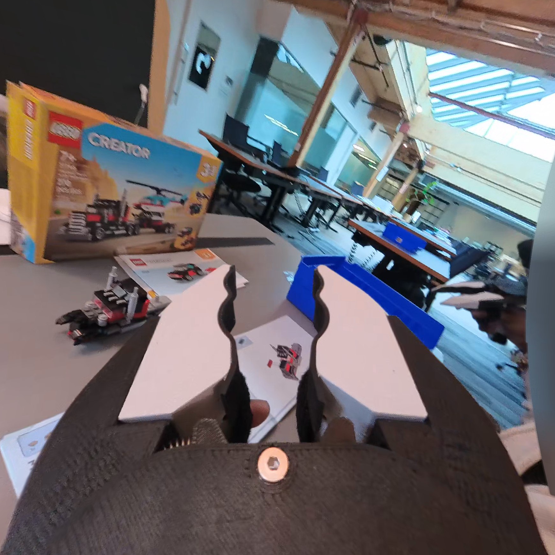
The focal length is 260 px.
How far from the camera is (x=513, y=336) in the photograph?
451mm

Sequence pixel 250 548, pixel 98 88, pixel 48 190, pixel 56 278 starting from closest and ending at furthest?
1. pixel 250 548
2. pixel 48 190
3. pixel 56 278
4. pixel 98 88

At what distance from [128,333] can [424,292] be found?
2401 mm

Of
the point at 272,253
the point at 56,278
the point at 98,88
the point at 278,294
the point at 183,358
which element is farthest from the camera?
the point at 272,253

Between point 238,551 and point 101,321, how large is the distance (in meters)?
0.289

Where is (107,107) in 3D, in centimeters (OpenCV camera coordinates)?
(-24.7, -24.6, 38.4)

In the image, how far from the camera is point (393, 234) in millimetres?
1977

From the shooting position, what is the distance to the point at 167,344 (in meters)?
0.080

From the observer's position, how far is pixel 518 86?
443.6 centimetres

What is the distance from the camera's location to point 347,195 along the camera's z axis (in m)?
4.816

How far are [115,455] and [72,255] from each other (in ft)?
1.320

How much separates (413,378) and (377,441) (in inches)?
0.77

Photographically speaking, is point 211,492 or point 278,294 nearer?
point 211,492

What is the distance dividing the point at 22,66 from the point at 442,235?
578.1 centimetres

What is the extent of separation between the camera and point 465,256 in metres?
2.139

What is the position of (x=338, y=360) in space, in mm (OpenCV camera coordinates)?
(18, 24, 75)

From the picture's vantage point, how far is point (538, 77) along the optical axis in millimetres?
3195

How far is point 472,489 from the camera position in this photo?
48 millimetres

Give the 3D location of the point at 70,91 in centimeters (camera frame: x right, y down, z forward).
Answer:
(-26.9, -24.1, 34.5)

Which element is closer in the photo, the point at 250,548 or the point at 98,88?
the point at 250,548

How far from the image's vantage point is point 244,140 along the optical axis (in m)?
3.168

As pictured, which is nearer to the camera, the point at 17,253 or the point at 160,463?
the point at 160,463

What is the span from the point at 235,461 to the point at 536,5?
4852 millimetres
